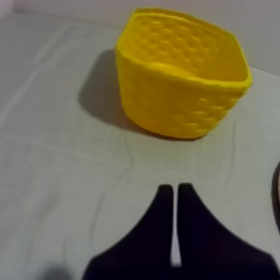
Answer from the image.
(1) Please work out how wide the yellow basket at (174, 105) is. Roughly is fine.
Solution: Maybe 18 cm.
(2) Looking at this photo, what's the depth of the bare cloth at (34, 149)? Roughly is fine.
Solution: It's 35 cm away.
